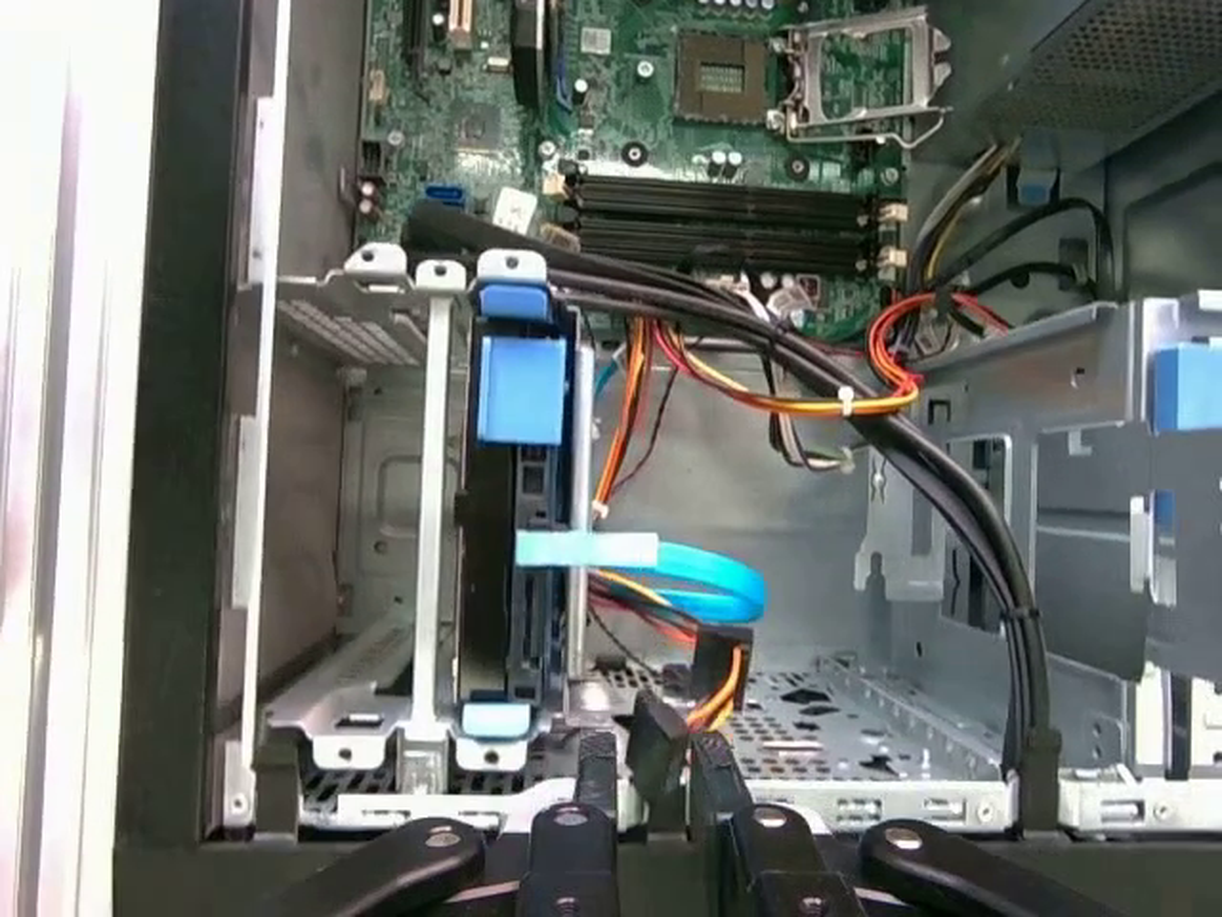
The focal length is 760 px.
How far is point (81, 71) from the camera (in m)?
0.34
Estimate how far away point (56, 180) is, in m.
0.33
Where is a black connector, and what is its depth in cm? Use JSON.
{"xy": [659, 730], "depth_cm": 16.7}
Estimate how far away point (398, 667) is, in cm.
24.8
